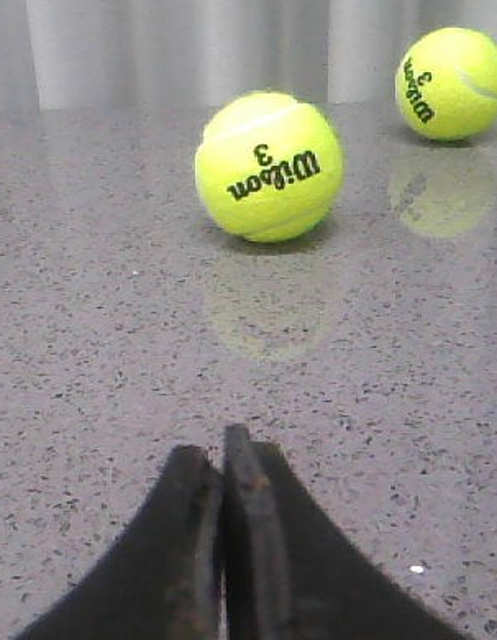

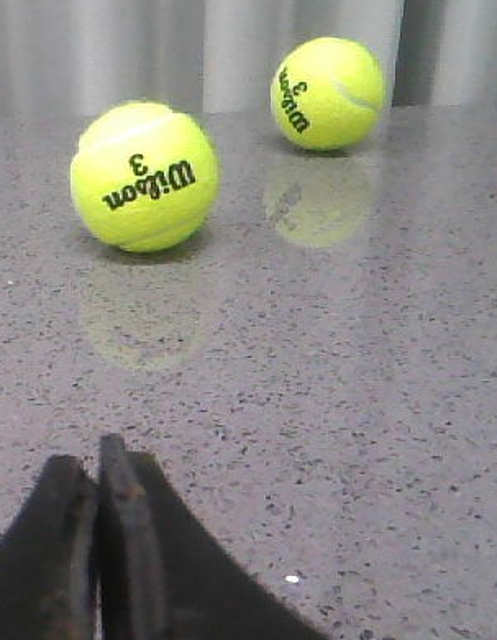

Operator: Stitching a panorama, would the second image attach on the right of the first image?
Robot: yes
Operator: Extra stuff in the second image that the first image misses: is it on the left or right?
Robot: right
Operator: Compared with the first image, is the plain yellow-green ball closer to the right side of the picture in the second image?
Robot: no
